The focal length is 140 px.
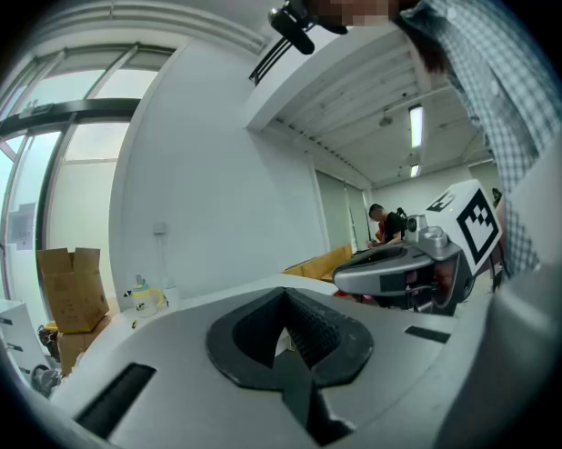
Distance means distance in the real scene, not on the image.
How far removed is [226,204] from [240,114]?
1.17 meters

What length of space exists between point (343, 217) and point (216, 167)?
287.7 centimetres

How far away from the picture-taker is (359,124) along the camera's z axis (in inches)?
68.67

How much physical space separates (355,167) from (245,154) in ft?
10.49

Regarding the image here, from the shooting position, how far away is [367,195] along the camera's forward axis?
174.51 inches

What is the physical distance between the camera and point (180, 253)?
83.8cm

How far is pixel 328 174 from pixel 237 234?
8.258 feet

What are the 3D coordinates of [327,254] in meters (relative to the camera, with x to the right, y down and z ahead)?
(0.678, 0.429, 1.905)

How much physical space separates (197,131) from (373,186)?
5.45 metres

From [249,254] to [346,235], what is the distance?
2.66 m

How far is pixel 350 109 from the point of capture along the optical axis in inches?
57.09

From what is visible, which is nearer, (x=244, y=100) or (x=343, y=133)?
(x=244, y=100)

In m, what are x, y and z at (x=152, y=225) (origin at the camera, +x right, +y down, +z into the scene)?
(-0.869, 0.010, 0.724)

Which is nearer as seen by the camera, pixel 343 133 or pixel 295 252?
pixel 295 252

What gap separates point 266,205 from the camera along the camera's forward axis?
141.3 cm

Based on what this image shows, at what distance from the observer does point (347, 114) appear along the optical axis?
1560 millimetres

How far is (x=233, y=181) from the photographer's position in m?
1.20

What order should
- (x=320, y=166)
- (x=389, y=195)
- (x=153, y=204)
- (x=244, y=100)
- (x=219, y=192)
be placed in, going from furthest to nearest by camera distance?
(x=389, y=195)
(x=320, y=166)
(x=244, y=100)
(x=219, y=192)
(x=153, y=204)

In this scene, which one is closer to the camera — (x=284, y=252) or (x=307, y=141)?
(x=284, y=252)

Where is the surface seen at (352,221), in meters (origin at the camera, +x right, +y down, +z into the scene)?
(1.917, -0.085, 3.444)

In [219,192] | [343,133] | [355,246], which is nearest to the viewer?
[219,192]

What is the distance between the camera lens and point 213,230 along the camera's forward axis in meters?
1.02

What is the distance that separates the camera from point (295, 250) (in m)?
1.58
